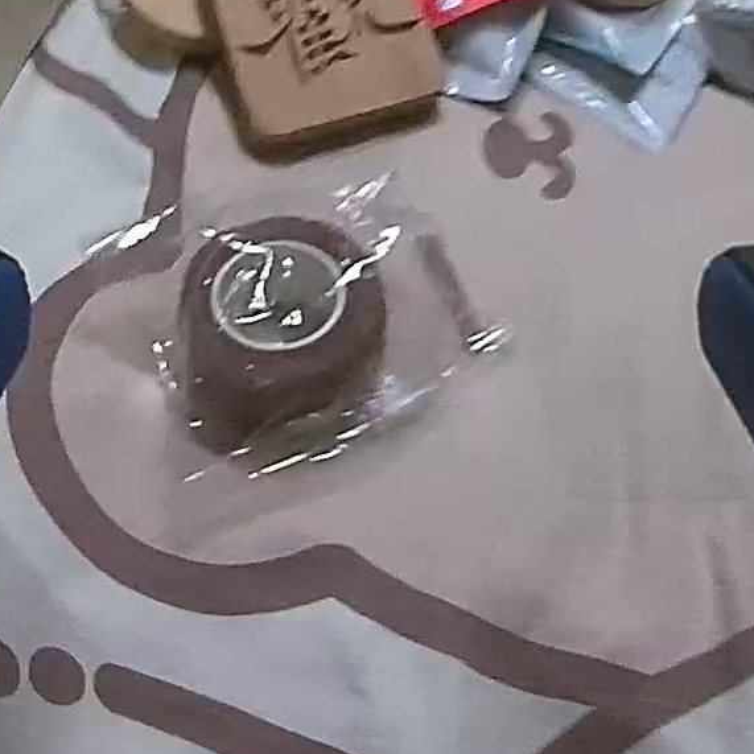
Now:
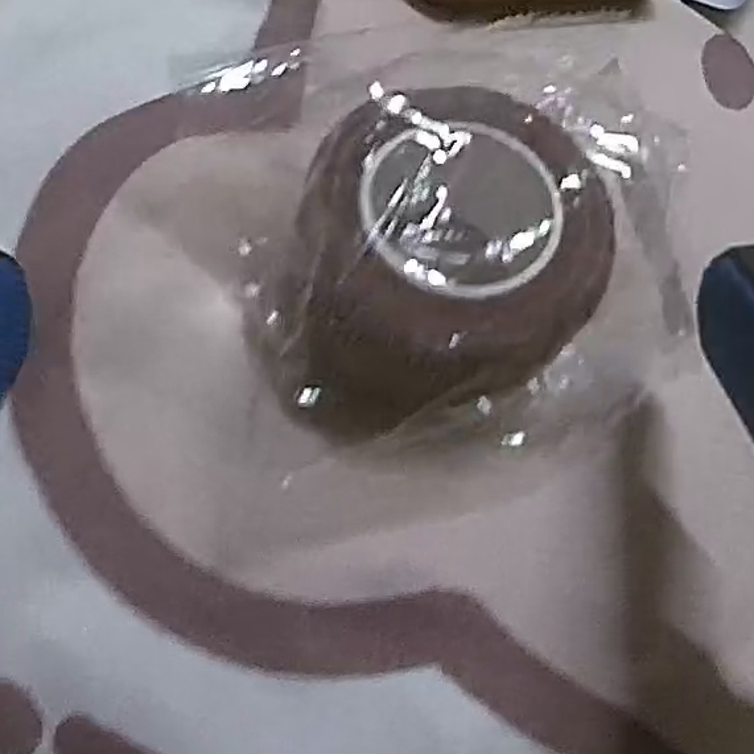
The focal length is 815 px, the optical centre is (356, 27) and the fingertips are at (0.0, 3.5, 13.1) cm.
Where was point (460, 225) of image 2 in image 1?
[274, 307]
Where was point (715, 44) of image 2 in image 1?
[494, 129]
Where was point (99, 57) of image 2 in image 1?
[38, 243]
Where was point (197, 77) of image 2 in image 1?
[103, 243]
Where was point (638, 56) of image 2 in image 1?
[424, 157]
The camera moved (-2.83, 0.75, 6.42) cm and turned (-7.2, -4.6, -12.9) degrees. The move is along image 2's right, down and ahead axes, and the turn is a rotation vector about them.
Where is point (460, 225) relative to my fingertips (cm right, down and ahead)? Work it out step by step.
Same point in image 1: (274, 307)
Lens distortion: too large to triangulate
Depth by eye ≈ 10.8 cm
Right of the camera = (x - centre x) × depth / focal length = (460 - 356) × 10.8 / 815 = 1.4 cm
Down from the camera = (y - centre y) × depth / focal length = (225 - 27) × 10.8 / 815 = 2.6 cm
Offset = (right, down, depth) - fingertips = (1.4, 2.6, 10.8) - (0.0, 3.5, 13.1) = (1.4, -0.9, -2.3) cm
If I closed now, would that point be between the fingertips? maybe
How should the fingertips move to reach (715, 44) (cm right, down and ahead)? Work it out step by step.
Same point in image 1: (494, 129)
Lens distortion: too large to triangulate
Depth by eye ≈ 18.1 cm
Right of the camera ≈ 8.5 cm
Down from the camera ≈ 0.4 cm
Offset = (right, down, depth) - fingertips = (8.5, 0.4, 18.1) - (0.0, 3.5, 13.1) = (8.5, -3.1, 5.0) cm
If I closed now, would that point be between the fingertips? no
